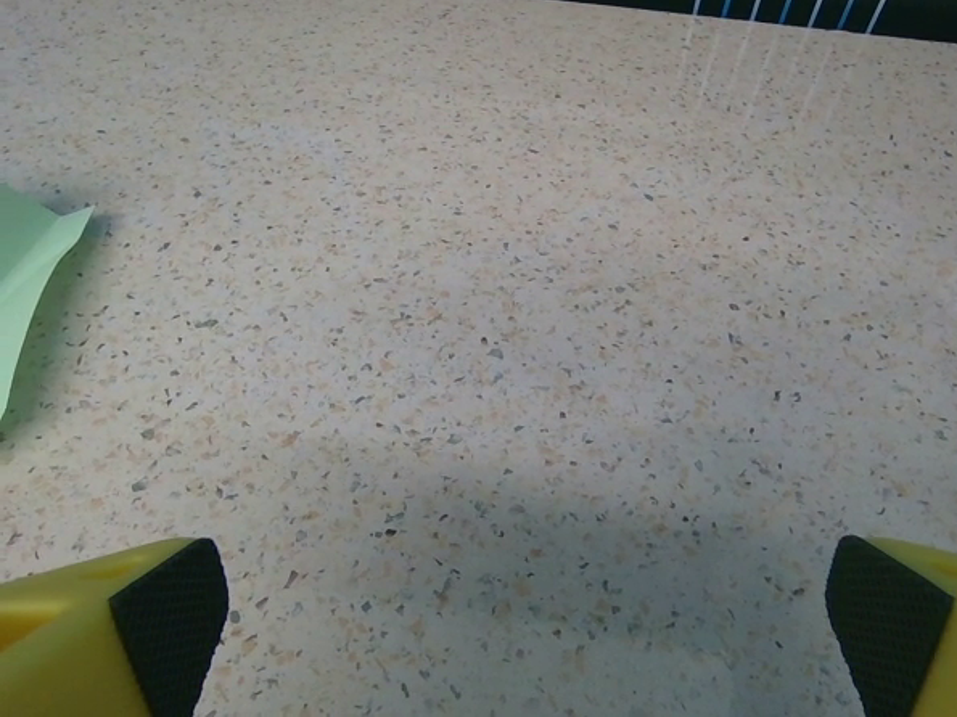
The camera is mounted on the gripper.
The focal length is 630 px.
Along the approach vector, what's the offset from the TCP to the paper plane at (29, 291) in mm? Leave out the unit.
135
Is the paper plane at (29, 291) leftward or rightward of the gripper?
left
